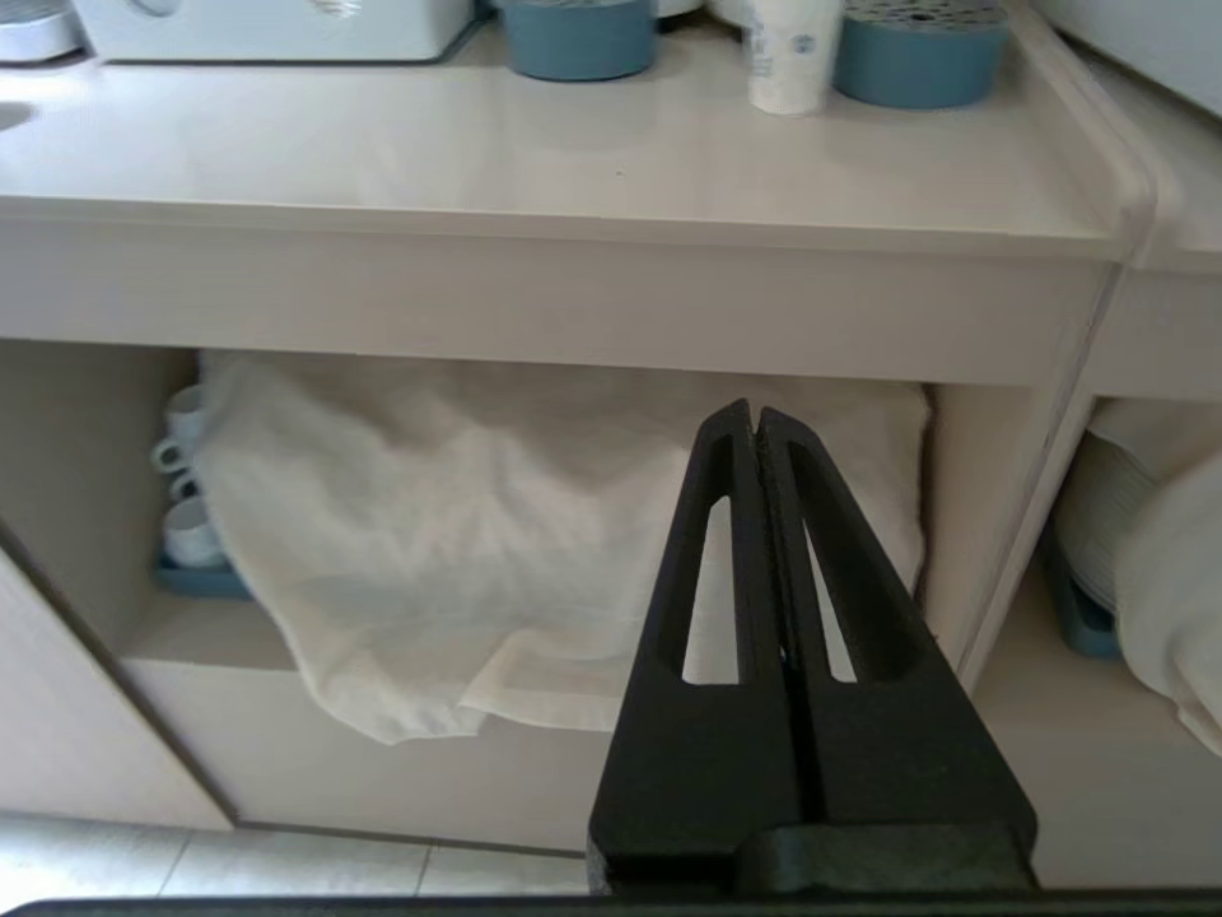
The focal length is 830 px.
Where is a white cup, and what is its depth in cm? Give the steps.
Position in the image: (791, 50)
Endpoints: (750, 58), (835, 58)
Size in pixels = 835 - 750 = 85 px
Actual size ≈ 5.6 cm
Depth = focal length * actual size / size in pixels = 830 * 5.6 / 85 = 54.7 cm
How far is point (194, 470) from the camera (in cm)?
80.8
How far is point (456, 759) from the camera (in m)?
0.886
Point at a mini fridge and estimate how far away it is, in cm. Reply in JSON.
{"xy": [1203, 50], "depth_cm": 53.4}
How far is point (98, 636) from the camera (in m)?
0.795
